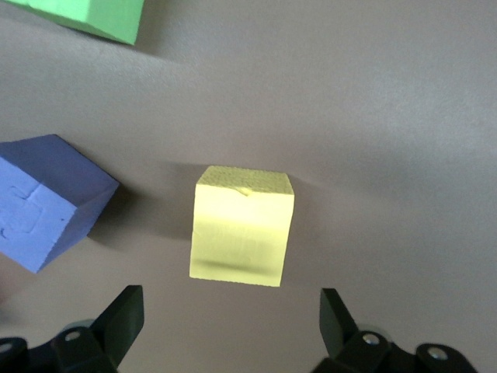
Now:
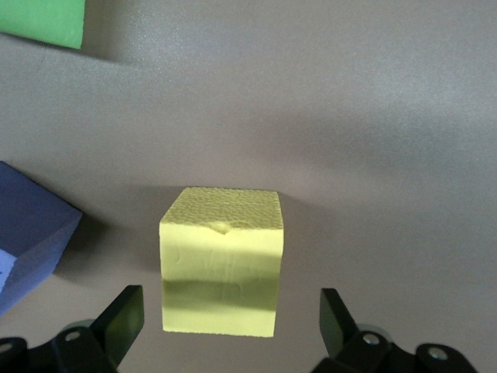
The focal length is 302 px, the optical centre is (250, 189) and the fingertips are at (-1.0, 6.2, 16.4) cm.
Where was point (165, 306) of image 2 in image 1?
[193, 256]
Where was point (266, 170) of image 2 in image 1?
[278, 156]
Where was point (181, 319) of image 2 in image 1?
[205, 268]
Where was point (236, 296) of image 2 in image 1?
[252, 250]
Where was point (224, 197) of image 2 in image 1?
[243, 173]
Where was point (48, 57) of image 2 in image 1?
[106, 50]
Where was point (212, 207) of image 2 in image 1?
[235, 179]
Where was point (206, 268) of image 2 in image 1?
[230, 223]
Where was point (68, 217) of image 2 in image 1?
[110, 184]
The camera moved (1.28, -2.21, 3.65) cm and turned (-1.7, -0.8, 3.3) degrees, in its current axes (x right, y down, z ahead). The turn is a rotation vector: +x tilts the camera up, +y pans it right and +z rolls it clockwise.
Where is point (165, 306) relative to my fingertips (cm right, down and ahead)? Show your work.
In image 1: (193, 256)
Lens distortion: small
Without the rotation = (193, 256) rotated by (1.7, 0.8, -3.3) degrees = (201, 250)
Parallax in y = 250 − 306 = -56 px
Pixels from centre = 250 − 189 = 61 px
Depth = (focal length × move down − pixels from centre × move ahead) ÷ parallax = (302 × (-2.21) − 61 × 3.65) ÷ (-56) = (-667.42 − 222.65) ÷ (-56) = -890.07 ÷ (-56) = 15.9 cm
Right of the camera = (x − centre x) × depth ÷ focal length = (165 − 250) × 15.9 ÷ 302 = -4.5 cm
Down from the camera = (y − centre y) × depth ÷ focal length = (306 − 189) × 15.9 ÷ 302 = 6.2 cm
Offset = (right, down, depth) − fingertips = (-4.5, 6.2, 15.9) − (-1.0, 6.2, 16.4) = (-3.5, 0.0, -0.5) cm
Would closing now pinch that exact spot? maybe
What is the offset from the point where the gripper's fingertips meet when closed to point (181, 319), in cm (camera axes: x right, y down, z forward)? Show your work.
In image 1: (205, 268)
Lens distortion: small
Without the rotation = (205, 268) rotated by (1.7, 0.8, -3.3) degrees = (214, 261)
Parallax in y = 261 − 319 = -58 px
Pixels from centre = 261 − 189 = 72 px
Depth = (focal length × move down − pixels from centre × move ahead) ÷ parallax = (302 × (-2.21) − 72 × 3.65) ÷ (-58) = (-667.42 − 262.8) ÷ (-58) = -930.22 ÷ (-58) = 16.0 cm
Right of the camera = (x − centre x) × depth ÷ focal length = (181 − 250) × 16.0 ÷ 302 = -3.7 cm
Down from the camera = (y − centre y) × depth ÷ focal length = (319 − 189) × 16.0 ÷ 302 = 6.9 cm
Offset = (right, down, depth) − fingertips = (-3.7, 6.9, 16.0) − (-1.0, 6.2, 16.4) = (-2.7, 0.7, -0.4) cm
Would closing now pinch that exact spot? maybe
